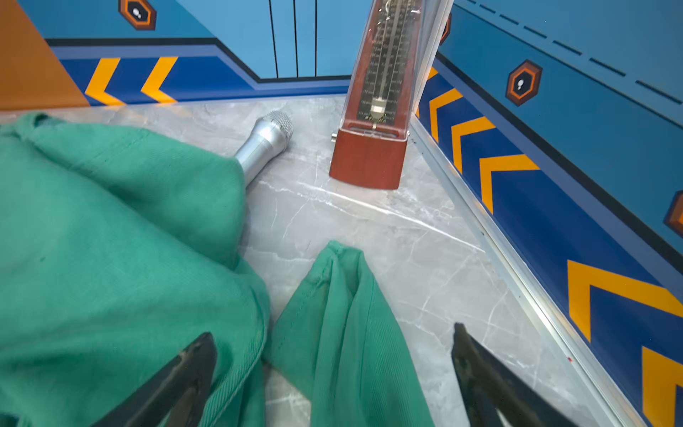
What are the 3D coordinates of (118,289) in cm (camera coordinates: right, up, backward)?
(-10.4, -3.7, -11.5)

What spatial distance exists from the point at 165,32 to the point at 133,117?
13.2 cm

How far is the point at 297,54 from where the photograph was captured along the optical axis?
432 mm

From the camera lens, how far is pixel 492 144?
1.144 feet

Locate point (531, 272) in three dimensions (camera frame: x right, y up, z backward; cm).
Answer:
(25.3, -7.7, -30.6)

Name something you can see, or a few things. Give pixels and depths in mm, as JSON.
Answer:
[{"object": "silver microphone", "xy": [264, 142], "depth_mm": 307}, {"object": "upright red-brown metronome", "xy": [369, 158], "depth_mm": 288}, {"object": "marble table", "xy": [388, 236], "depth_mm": 272}]

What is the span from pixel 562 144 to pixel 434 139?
0.733 feet

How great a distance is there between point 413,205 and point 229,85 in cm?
38.5

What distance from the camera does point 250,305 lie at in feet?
0.459

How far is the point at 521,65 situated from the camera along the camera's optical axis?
0.295 m

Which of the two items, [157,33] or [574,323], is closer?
[574,323]

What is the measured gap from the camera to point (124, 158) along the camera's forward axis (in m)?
0.176

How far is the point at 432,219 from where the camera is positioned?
0.956 feet

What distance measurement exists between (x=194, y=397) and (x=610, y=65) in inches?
14.91

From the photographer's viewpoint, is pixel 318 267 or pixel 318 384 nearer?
pixel 318 384

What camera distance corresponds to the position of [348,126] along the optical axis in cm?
27.6

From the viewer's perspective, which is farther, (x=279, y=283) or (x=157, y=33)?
(x=157, y=33)

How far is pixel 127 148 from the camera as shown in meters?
0.178
